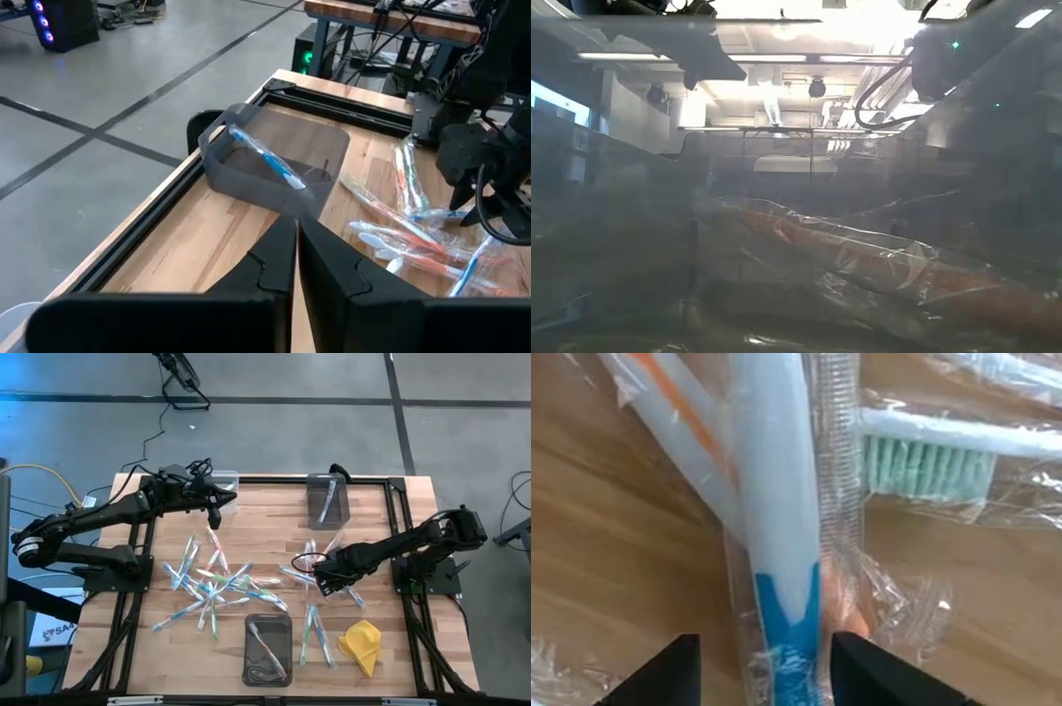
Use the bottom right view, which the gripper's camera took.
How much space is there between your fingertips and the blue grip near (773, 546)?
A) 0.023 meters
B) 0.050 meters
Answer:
A
